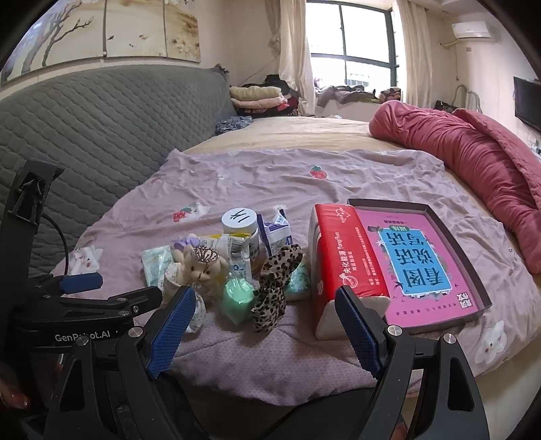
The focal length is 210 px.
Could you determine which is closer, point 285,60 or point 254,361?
point 254,361

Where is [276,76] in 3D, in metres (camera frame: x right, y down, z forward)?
(0.129, -2.101, 2.266)

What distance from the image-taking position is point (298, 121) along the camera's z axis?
1.497 meters

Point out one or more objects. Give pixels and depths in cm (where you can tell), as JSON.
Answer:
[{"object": "rolled pink quilt", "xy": [473, 158]}, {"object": "leopard scrunchie", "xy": [276, 288], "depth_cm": 22.4}, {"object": "red tissue box", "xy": [344, 260], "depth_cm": 22.3}, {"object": "white-lidded jar", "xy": [240, 223], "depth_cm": 27.8}, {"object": "crowned teddy bear", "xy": [202, 267], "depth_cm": 23.4}, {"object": "green roll", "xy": [238, 298], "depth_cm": 24.0}]

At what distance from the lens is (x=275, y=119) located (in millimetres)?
1632

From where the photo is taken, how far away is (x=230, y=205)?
51.1cm

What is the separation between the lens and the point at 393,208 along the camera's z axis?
0.424 meters

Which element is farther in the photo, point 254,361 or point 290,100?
point 290,100

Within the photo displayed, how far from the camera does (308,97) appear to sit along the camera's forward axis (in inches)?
88.41

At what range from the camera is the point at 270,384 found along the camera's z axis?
0.214 metres

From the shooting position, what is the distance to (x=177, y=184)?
2.095ft

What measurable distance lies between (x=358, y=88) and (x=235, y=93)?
2.022 metres

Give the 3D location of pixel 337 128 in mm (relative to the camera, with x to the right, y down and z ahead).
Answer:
(489, -714, 1269)

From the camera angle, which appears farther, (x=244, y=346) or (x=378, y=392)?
(x=244, y=346)

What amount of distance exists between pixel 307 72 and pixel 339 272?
9.404 feet

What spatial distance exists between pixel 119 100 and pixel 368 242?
0.978 m

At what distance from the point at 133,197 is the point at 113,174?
158 mm

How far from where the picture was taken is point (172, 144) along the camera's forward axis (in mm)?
942
